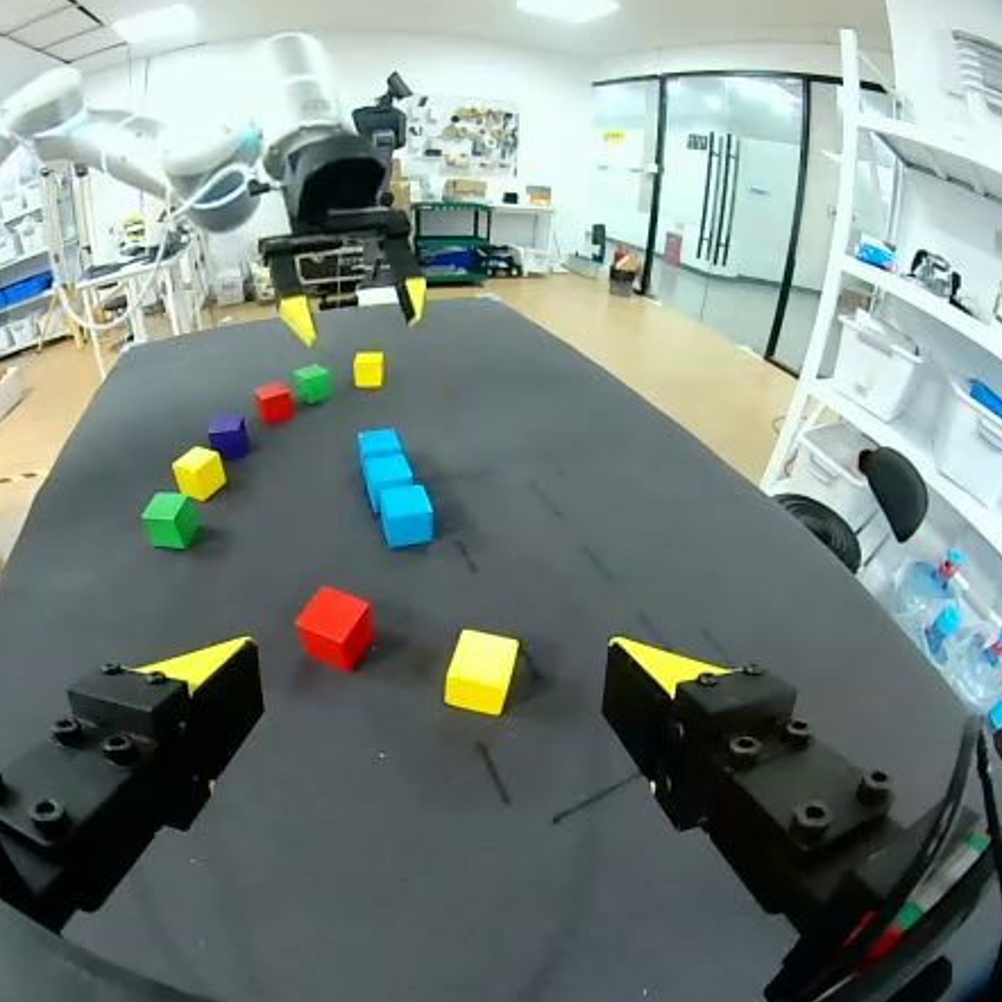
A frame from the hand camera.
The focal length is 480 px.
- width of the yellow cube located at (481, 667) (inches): 1
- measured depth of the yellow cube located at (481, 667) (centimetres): 22
